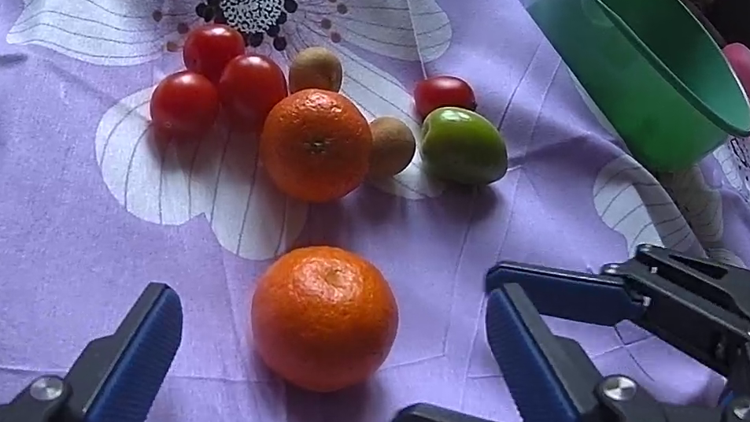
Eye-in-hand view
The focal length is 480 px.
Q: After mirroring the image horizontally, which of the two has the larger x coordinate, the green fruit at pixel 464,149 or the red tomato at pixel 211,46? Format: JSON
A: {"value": "the red tomato"}
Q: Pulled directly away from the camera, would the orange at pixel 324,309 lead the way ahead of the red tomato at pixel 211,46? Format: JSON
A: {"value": "no"}
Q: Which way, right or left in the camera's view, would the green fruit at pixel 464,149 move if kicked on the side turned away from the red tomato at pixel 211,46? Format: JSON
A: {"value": "left"}
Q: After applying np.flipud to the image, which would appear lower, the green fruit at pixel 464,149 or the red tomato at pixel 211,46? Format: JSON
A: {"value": "the red tomato"}
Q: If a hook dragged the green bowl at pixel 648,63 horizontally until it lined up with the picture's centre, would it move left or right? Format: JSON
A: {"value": "left"}
